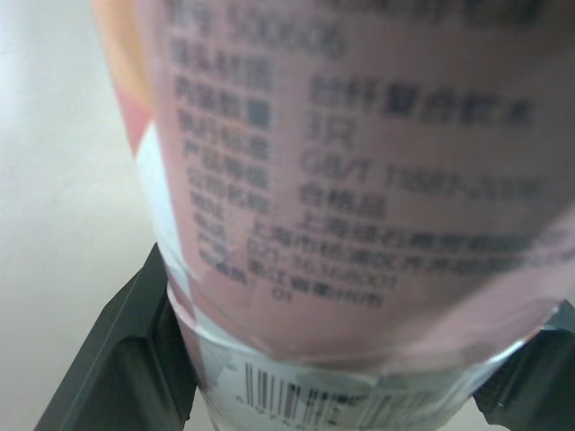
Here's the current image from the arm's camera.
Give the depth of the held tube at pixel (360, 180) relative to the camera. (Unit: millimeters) Maybe 42 mm.
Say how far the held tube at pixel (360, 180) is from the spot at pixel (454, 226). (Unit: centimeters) That's roughly 1.4 cm.
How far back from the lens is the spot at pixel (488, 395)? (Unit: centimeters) Close to 6.6 cm.
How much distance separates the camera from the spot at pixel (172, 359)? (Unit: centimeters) Somewhere near 6.3 cm.
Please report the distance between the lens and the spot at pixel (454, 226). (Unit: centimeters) Estimated at 4.4 cm.
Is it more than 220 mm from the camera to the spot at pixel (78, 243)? No
